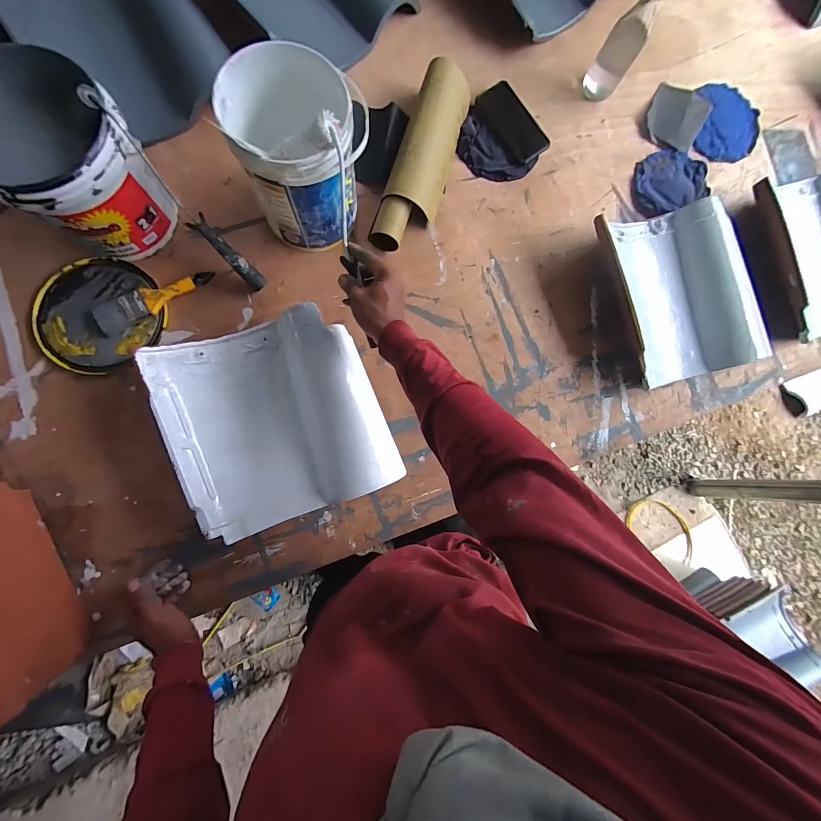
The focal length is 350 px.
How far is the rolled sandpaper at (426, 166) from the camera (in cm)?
63.8
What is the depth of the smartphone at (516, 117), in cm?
68.2
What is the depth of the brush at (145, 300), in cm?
58.0
